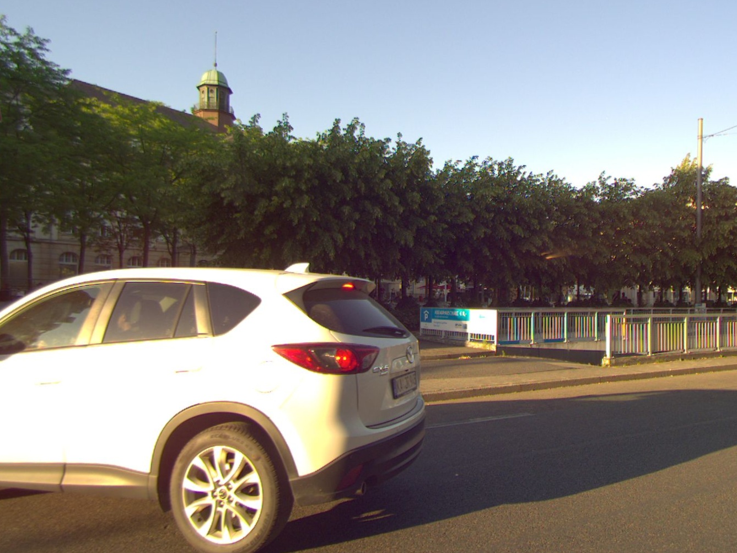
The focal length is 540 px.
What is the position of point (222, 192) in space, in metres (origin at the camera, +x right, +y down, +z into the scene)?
(-4.23, -2.36, 16.51)

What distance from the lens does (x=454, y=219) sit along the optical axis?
22690 mm

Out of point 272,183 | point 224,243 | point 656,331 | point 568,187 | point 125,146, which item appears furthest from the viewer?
point 125,146

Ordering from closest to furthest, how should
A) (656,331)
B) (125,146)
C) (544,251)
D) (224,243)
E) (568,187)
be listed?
(656,331)
(224,243)
(544,251)
(568,187)
(125,146)

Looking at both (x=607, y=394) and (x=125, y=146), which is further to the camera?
(x=125, y=146)

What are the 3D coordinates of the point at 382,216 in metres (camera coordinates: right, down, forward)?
(0.55, -2.10, 20.06)

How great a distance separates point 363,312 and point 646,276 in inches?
1093

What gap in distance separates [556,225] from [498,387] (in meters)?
18.4

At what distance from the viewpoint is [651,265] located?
2712cm

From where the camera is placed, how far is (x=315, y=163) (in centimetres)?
1897

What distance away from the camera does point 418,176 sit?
22220 mm

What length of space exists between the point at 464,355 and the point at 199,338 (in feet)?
37.3

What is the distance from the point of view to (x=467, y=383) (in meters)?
8.95

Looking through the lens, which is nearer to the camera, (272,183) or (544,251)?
(272,183)

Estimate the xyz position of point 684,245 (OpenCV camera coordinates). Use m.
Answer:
(16.58, -1.60, 26.96)

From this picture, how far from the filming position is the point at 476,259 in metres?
24.4

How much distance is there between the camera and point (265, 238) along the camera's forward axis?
18.3m

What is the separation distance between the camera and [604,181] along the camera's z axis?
27991 mm

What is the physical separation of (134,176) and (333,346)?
28.6m

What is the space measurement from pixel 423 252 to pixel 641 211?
13.7 metres

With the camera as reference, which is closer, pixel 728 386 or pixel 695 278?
pixel 728 386

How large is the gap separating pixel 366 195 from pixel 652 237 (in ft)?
53.7

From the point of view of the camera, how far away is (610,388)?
8.79 meters
